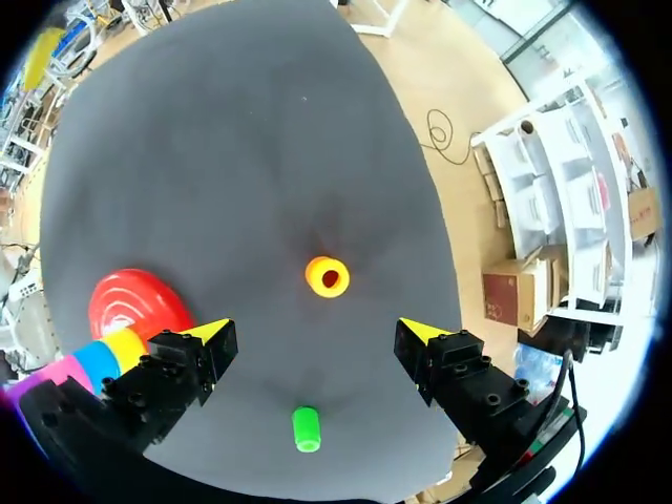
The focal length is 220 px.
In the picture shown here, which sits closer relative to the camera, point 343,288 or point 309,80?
point 343,288

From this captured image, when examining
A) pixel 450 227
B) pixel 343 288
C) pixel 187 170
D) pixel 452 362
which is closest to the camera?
pixel 452 362

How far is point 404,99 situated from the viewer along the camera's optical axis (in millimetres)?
1063

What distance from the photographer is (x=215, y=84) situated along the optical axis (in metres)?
0.197

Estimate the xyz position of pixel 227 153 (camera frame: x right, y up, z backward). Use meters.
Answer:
(-0.099, 0.094, -0.198)

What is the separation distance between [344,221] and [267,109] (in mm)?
150

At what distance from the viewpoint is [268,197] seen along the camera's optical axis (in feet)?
0.664

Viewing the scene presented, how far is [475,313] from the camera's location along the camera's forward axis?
1.097 meters

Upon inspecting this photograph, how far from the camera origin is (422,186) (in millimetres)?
221

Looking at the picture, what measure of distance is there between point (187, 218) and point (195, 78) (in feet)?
0.652

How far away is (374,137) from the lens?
21.8 cm

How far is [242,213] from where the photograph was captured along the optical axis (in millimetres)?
199

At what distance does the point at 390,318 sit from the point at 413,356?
0.429ft

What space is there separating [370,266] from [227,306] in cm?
14.3

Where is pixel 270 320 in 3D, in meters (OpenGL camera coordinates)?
(-0.051, -0.071, -0.198)

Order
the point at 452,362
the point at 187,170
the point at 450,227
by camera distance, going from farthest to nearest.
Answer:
the point at 450,227, the point at 187,170, the point at 452,362

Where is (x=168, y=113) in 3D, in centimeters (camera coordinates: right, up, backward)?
(-19.3, 16.4, -18.9)

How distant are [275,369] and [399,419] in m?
0.175

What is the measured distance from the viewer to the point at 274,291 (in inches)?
7.86

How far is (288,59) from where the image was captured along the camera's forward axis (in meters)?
0.209

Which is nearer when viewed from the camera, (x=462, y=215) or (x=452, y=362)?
(x=452, y=362)

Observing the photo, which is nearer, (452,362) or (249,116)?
(452,362)

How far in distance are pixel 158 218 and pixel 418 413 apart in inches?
15.34
